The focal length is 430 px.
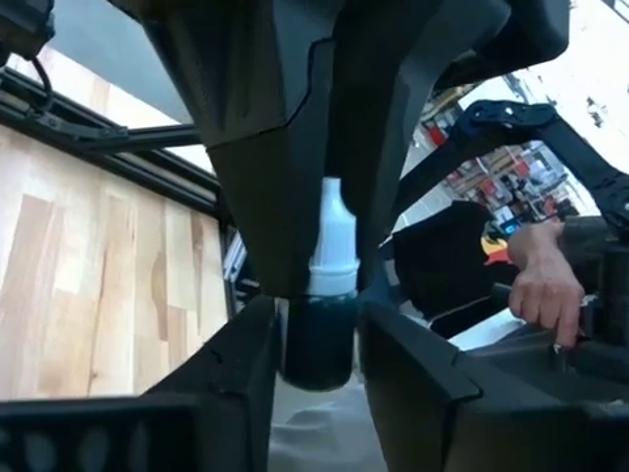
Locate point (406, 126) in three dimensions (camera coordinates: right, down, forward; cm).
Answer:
(2.2, -2.6, 10.3)

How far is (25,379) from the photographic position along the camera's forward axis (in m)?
0.344

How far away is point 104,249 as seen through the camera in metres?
0.472

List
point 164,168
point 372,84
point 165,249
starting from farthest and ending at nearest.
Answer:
point 164,168 > point 165,249 > point 372,84

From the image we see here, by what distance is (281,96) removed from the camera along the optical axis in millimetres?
75

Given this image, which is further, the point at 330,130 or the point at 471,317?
the point at 471,317

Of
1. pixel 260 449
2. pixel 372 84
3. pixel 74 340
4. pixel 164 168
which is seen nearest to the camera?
pixel 260 449

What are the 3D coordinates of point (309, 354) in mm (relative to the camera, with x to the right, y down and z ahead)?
(-1, 26, 93)

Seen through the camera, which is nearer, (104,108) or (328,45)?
(328,45)

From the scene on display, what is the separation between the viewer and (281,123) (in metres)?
0.077

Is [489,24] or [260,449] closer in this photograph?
[260,449]

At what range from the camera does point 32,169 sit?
1.475 ft

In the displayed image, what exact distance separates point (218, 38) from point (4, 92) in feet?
1.656

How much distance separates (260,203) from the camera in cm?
8.5

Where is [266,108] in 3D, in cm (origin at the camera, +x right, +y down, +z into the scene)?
(-0.9, -2.3, 7.7)

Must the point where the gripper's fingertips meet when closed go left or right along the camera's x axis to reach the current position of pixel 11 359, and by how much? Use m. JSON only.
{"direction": "left", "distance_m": 0.263}

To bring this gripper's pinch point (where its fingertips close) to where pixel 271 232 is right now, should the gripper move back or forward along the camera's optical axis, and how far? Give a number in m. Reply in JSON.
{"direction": "back", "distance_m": 0.024}

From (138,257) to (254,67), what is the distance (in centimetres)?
48.1

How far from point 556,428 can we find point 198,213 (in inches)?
24.86

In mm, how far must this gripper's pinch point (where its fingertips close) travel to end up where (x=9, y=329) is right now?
370

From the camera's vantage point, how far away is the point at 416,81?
0.334ft

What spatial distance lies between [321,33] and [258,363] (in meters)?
0.060

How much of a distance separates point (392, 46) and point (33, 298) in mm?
417

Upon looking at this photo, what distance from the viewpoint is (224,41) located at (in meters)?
0.081

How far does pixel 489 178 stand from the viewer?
3.970 metres

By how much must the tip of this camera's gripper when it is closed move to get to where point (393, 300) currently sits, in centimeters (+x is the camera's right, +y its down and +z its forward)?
(37.0, 29.0, 194.6)

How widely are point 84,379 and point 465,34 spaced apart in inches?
16.54
